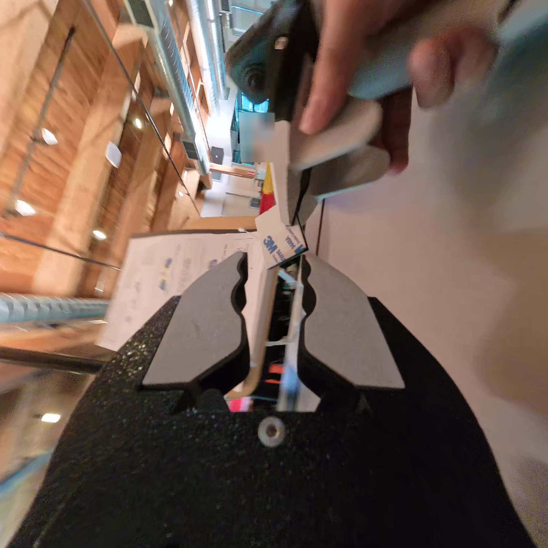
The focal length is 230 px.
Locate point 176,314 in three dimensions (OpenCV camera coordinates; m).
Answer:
(-0.036, 0.015, 0.083)

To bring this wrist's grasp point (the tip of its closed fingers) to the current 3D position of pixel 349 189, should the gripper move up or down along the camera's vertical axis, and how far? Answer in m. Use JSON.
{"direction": "up", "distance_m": 0.044}

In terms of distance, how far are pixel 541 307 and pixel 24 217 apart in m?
3.88

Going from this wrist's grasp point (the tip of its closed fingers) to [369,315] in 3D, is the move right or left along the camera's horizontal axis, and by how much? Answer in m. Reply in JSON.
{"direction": "right", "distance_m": 0.035}

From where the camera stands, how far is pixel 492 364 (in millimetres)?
112

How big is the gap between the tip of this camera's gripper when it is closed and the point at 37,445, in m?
5.31

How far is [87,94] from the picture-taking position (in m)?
3.13

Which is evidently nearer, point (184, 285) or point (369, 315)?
point (369, 315)

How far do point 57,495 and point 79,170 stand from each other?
166.57 inches

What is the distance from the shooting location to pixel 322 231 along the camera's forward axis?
471 mm

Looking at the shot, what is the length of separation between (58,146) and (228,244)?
3810 mm

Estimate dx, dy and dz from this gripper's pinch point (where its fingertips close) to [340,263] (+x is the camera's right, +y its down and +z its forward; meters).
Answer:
(0.098, -0.005, 0.197)

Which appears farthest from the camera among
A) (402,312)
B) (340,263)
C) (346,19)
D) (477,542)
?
(340,263)

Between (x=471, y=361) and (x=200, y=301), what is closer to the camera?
(x=200, y=301)

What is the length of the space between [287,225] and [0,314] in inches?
103.06

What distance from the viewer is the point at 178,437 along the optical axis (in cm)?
4.8

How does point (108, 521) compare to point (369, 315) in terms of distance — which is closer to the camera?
point (108, 521)

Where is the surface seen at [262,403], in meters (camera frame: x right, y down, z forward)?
(-0.079, 0.862, 1.531)

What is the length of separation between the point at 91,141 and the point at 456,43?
4352 mm

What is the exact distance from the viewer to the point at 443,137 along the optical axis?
17.1cm

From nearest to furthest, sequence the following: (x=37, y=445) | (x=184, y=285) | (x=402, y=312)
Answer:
1. (x=402, y=312)
2. (x=184, y=285)
3. (x=37, y=445)

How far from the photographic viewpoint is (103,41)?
10.554 feet

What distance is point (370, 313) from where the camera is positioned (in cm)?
8.4

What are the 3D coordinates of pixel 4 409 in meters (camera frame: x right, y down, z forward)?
(-3.033, 1.525, 2.589)

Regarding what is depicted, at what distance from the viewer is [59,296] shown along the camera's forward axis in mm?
2854

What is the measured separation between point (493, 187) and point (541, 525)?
148 mm

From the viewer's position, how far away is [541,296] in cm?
9.8
